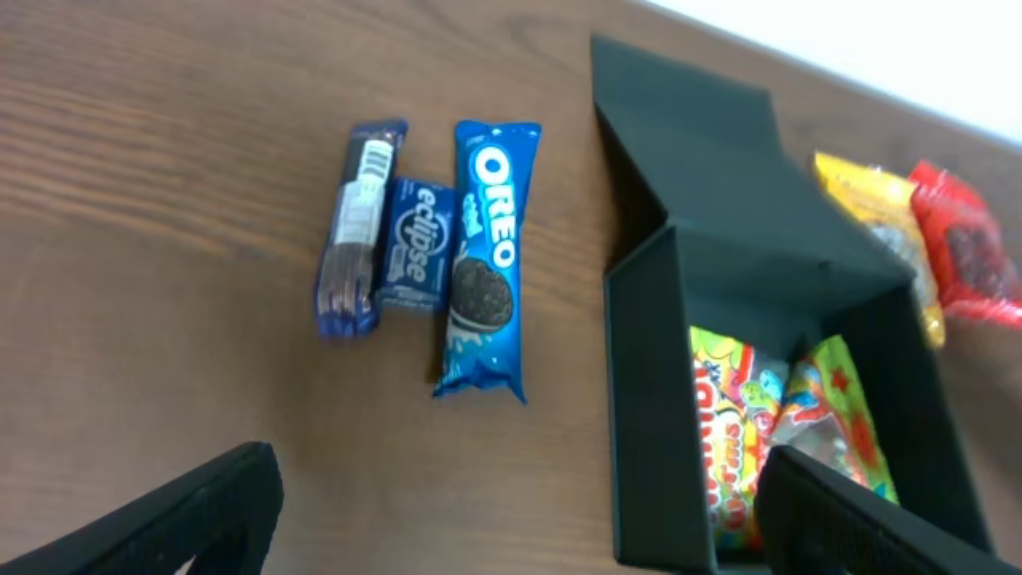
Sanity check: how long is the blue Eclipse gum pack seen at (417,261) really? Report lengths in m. I'd guess 0.079 m.
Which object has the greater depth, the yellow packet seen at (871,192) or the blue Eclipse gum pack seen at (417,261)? It's the yellow packet.
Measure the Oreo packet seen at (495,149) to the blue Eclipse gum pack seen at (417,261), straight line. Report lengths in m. approx 0.091 m
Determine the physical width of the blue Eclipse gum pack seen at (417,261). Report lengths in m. Looks like 0.037 m.
